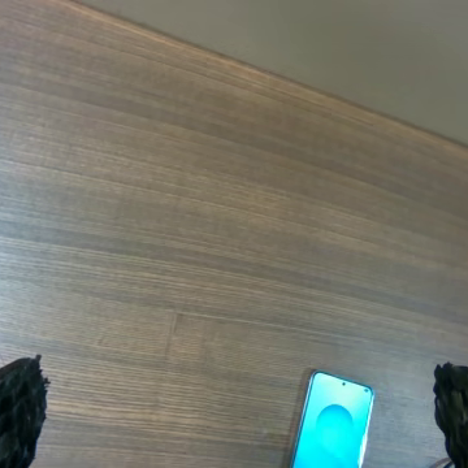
Q1. What is the current distance between the fingertips and the phone?
Options: 0.58 meters | 0.22 meters | 0.36 meters | 0.96 meters
A1. 0.36 meters

